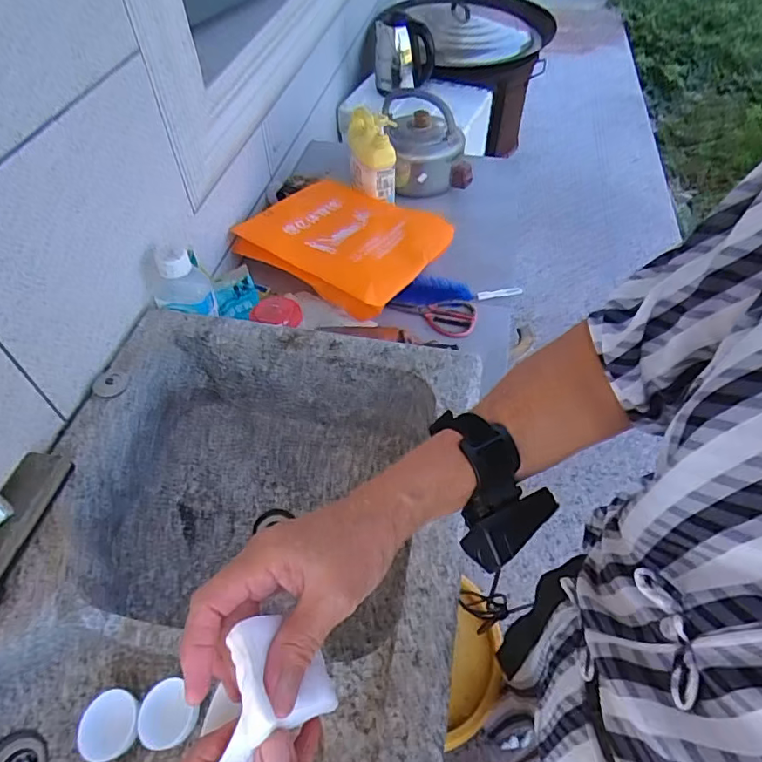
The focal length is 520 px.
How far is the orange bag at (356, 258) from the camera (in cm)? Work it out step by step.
Edges: (233, 249), (453, 228)
True size ~ 46.8 cm
Size in the image = sqrt((453 - 233)**2 + (249 - 228)**2) = 221 px
Distance from the camera = focal length * true size / size in the image = 520 * 46.8 / 221 = 110.1 cm
